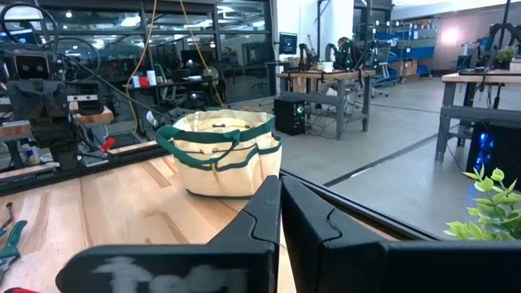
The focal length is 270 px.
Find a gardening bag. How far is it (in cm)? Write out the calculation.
Location: (225, 146)
Endpoints: (172, 153), (281, 153)
Apparent size = 281 - 172 = 109 px
Actual size ≈ 19.0 cm
Depth = focal length * actual size / apparent size = 270 * 19.0 / 109 = 47.1 cm
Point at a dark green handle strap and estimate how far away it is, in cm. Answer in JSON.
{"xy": [167, 133], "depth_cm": 46.3}
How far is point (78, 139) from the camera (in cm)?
62.7
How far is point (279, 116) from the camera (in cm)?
379.2
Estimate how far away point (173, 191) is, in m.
0.543
